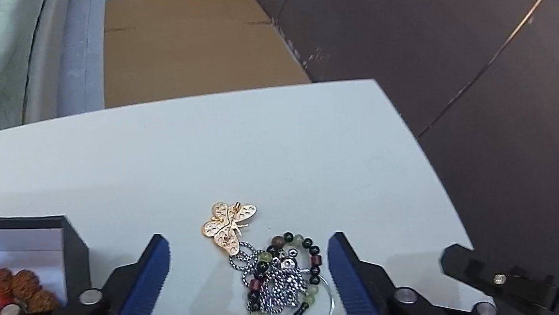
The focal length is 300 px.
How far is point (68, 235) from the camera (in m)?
0.13
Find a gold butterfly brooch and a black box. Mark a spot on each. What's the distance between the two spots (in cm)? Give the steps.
Gold butterfly brooch: at (229, 226), depth ≈ 20.7 cm
Black box: at (4, 239), depth ≈ 12.9 cm
Difference in the image plane ≈ 13.2 cm
Depth difference = 20.7 - 12.9 = 7.8 cm
Straight-line distance = sqrt(difference in the image plane^2 + depth difference^2) = sqrt(13.2^2 + 7.8^2) = 15.3 cm
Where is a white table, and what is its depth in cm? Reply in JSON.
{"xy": [174, 167], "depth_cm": 22.3}
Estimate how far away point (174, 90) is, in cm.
84.8
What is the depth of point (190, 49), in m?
0.96
